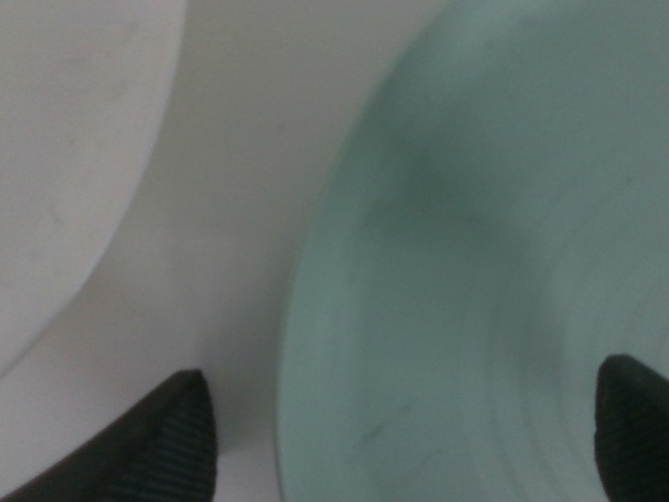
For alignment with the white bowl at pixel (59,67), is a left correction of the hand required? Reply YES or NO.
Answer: YES.
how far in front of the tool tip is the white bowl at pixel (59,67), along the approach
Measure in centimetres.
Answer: 2.1
